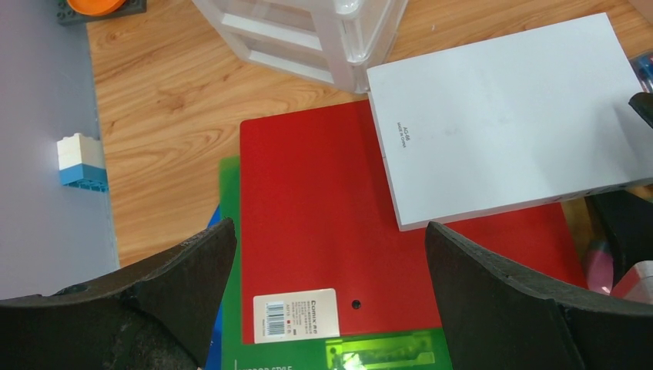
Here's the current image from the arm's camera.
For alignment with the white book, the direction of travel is right.
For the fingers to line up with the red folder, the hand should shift 0.2 in left.
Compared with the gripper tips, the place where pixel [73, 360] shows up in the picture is lower.
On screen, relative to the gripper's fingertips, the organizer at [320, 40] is higher.
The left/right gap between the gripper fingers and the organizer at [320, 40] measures 0.4 in left.
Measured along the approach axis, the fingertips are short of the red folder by 3.2 in.
